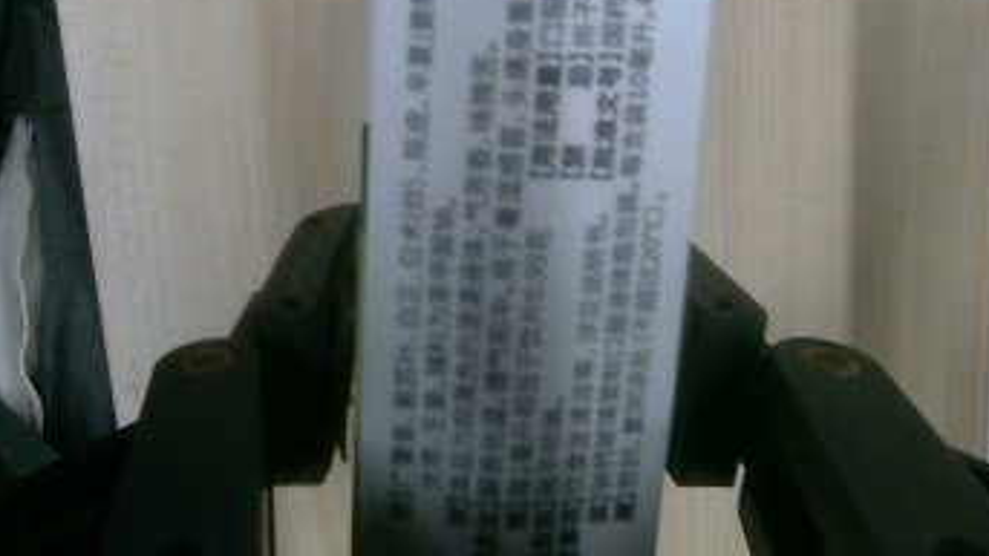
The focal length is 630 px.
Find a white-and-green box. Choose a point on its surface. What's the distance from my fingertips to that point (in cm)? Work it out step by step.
Where the fingertips would meet: pixel (469, 246), depth ≈ 11.2 cm
White-and-green box: pixel (537, 154), depth ≈ 6.1 cm
Ahead = object depth − fingertip depth = 6.1 − 11.2 = -5.1 cm
Right of the fingertips ≈ 0.3 cm
Down from the fingertips ≈ -1.2 cm
Total distance = √(ahead² + right² + down²) = √((-5.1)² + 0.3² + (-1.2)²) = 5.2 cm
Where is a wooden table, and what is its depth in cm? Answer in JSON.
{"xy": [200, 38], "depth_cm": 13.6}
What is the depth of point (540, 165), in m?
0.06
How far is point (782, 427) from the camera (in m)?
0.06
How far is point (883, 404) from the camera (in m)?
0.06
